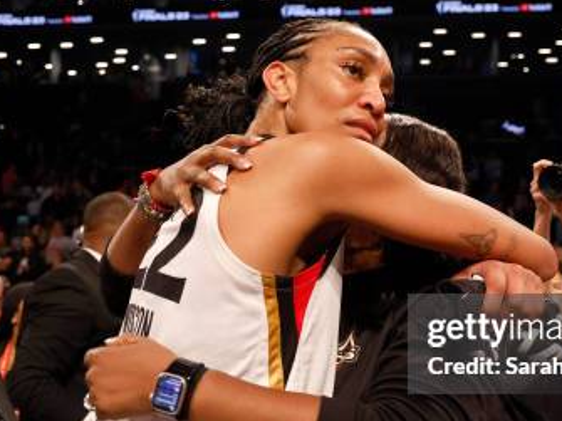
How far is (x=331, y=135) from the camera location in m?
1.70

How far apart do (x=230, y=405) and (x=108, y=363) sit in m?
0.21

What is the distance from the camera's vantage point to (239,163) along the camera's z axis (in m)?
1.71

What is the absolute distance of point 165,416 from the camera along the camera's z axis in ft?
5.15

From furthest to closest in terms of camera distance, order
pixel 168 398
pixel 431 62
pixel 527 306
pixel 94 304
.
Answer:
pixel 431 62 > pixel 94 304 > pixel 527 306 > pixel 168 398

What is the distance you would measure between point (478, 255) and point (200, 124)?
74 cm

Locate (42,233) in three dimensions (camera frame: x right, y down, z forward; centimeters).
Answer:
(-240, 24, 1130)

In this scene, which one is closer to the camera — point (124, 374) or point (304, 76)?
point (124, 374)

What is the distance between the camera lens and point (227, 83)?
2.23 meters

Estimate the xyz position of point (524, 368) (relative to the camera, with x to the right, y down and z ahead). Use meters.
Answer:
(0.46, 0.30, 2.08)

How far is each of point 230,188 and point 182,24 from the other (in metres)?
17.0

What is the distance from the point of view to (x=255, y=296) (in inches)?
63.7

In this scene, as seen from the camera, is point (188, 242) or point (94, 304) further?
point (94, 304)

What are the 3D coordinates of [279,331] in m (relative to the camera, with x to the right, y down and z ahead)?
(0.00, 0.18, 1.63)

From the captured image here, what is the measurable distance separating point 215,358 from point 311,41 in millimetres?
617

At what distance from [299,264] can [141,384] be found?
11.7 inches

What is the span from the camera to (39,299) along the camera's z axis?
400 centimetres

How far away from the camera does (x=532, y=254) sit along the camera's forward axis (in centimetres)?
178

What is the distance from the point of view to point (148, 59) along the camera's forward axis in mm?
19708

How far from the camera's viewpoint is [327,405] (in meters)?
1.55

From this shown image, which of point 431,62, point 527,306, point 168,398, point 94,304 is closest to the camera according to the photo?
point 168,398

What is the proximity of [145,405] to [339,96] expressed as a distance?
63 centimetres

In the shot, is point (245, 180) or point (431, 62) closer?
point (245, 180)
